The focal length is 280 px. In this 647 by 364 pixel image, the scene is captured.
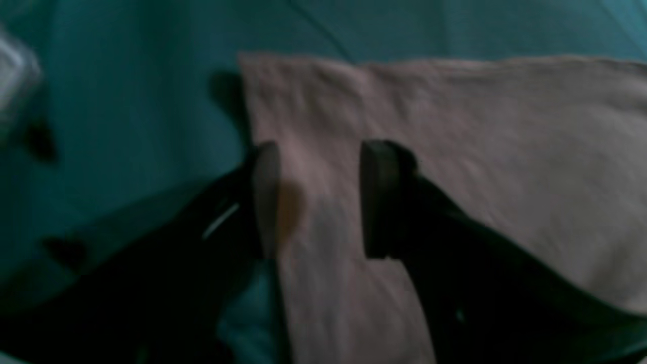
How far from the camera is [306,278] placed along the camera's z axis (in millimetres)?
134

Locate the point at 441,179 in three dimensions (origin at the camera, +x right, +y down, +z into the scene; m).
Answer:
(0.060, -0.003, 0.147)

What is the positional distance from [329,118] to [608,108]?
0.178m

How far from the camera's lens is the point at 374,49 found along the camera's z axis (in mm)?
145

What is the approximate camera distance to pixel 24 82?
113 mm

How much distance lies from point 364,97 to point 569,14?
147 millimetres

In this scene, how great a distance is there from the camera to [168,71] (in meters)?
0.128

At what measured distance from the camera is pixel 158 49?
127 millimetres

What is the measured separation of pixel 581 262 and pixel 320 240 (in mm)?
156

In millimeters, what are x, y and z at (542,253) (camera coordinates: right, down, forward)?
(122, 39, 156)

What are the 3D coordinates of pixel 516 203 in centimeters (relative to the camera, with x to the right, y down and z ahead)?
(10.6, 1.1, 15.5)

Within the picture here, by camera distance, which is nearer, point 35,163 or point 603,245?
point 35,163

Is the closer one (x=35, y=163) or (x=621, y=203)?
(x=35, y=163)

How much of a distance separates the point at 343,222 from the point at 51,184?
0.132 metres

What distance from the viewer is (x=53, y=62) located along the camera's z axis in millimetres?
120

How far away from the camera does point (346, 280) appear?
0.450 ft

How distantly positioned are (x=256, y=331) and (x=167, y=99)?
0.116 m

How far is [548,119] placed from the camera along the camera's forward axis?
0.161 meters

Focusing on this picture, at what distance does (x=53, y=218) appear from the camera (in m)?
0.118

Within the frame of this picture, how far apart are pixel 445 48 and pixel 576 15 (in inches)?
3.79
